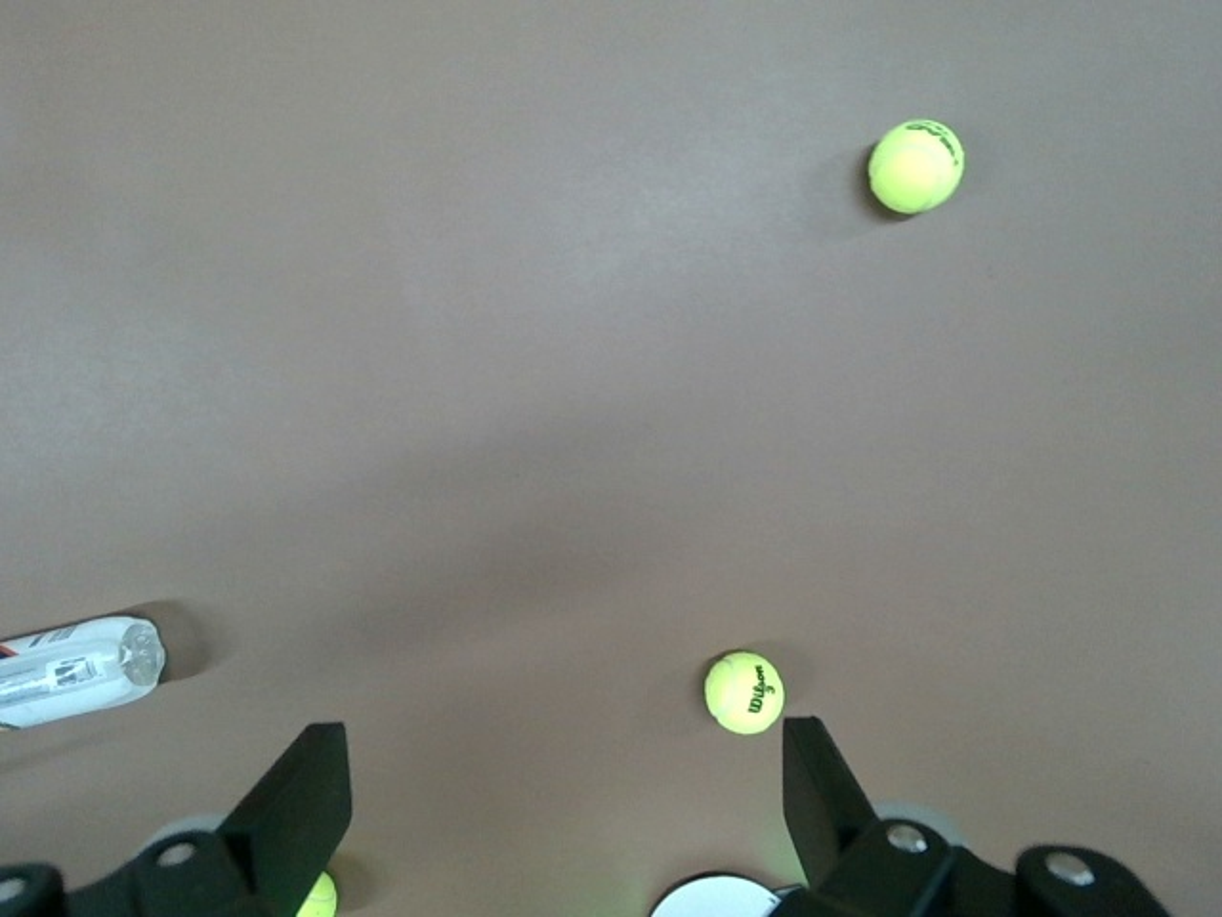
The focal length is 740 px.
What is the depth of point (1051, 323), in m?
0.62
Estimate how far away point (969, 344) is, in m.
0.62
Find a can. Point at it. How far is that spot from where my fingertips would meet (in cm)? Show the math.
Where the fingertips would meet: pixel (566, 730), depth ≈ 16.4 cm
Can: pixel (77, 669), depth ≈ 58.1 cm
Ahead = object depth - fingertip depth = 58.1 - 16.4 = 41.7 cm
Right of the fingertips ≈ -41.6 cm
Down from the fingertips ≈ 10.5 cm
Total distance = √(ahead² + right² + down²) = √(41.7² + (-41.6)² + 10.5²) = 59.8 cm
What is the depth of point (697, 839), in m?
0.72
